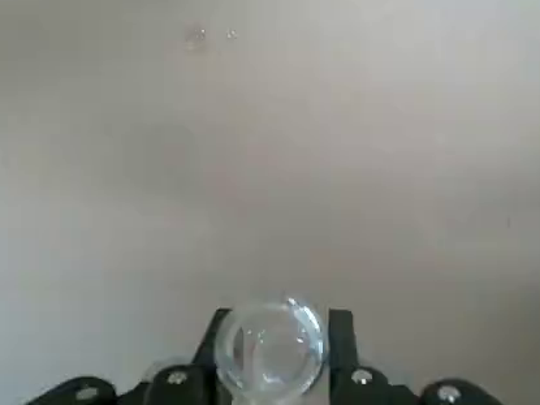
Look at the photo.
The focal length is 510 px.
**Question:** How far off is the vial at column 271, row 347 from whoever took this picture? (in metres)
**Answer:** Somewhere near 0.139 metres.

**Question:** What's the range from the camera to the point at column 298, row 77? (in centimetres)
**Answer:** Approximately 31.6 centimetres.

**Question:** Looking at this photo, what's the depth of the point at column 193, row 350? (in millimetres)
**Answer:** Its depth is about 302 millimetres.

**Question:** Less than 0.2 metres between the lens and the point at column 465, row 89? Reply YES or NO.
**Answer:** NO.

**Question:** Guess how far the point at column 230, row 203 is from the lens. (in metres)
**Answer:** About 0.310 metres from the camera.

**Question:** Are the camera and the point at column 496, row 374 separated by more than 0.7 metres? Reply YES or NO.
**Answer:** NO.

